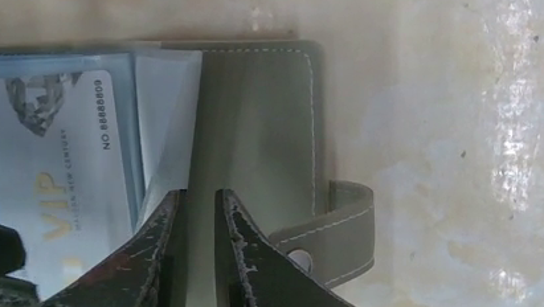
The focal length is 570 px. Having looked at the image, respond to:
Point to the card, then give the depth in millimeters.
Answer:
(52, 158), 205 millimeters

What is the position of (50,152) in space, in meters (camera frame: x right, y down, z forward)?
(-0.082, 0.000, 0.204)

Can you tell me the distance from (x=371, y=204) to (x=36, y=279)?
0.434 ft

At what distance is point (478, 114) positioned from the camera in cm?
19.4

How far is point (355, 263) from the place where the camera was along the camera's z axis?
194 mm

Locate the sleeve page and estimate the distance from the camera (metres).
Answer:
(164, 110), 0.196 metres

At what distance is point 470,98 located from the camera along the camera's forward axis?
19.3 centimetres

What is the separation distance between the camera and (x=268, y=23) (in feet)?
0.640

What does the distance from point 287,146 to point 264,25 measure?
42 mm

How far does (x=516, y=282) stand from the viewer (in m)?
0.205

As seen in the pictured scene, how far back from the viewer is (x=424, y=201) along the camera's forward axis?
0.203m

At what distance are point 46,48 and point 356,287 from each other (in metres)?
0.145

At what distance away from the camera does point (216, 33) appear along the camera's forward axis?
0.198 meters

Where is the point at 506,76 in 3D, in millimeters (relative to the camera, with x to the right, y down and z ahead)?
(74, -25, 190)

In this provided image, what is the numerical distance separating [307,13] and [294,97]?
2.8 cm

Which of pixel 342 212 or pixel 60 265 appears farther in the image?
pixel 60 265

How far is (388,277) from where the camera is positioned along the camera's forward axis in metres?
0.211

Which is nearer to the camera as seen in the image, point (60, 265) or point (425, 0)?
point (425, 0)
